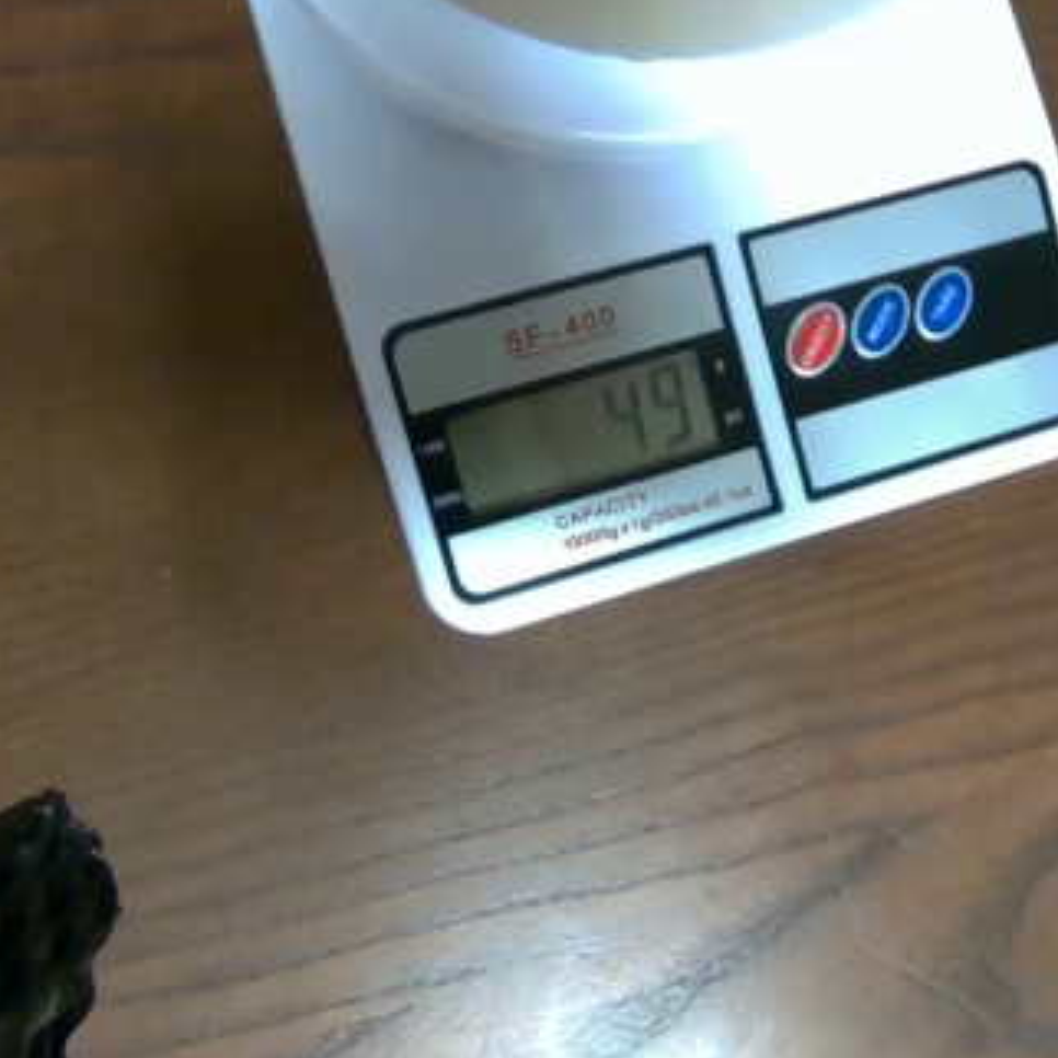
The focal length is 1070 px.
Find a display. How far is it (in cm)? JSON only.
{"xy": [573, 435], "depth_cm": 20.7}
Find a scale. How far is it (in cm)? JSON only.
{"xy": [711, 274], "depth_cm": 21.0}
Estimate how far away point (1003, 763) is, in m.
0.231
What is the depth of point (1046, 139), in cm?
22.1
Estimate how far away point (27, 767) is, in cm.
20.7
